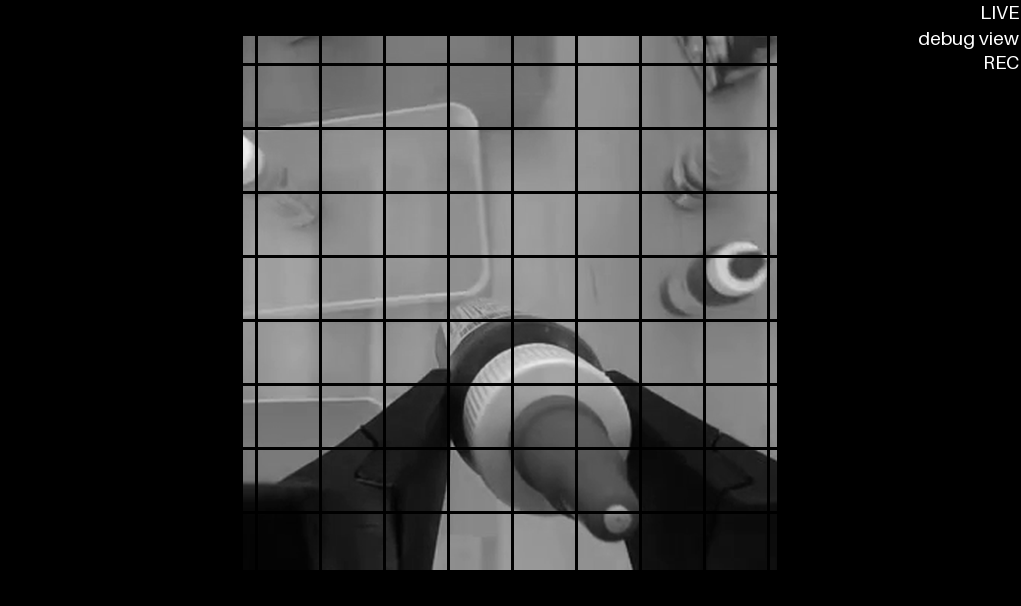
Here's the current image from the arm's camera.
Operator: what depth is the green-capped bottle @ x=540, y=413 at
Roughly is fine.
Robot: The green-capped bottle @ x=540, y=413 sits about 3in away.
